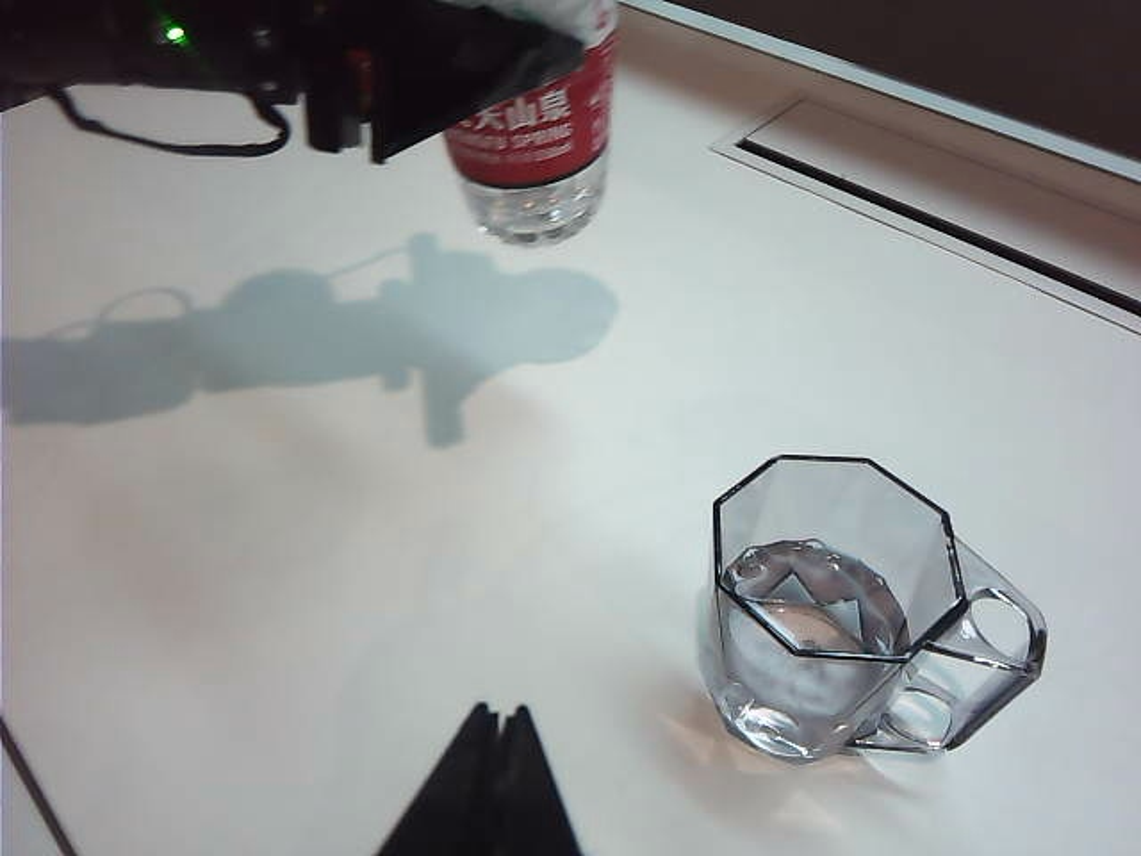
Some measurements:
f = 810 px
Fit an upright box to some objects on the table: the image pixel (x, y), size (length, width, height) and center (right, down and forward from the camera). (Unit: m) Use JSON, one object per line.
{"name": "clear glass mug", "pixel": [847, 609], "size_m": [0.105, 0.076, 0.103], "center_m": [0.101, 0.077, 0.300]}

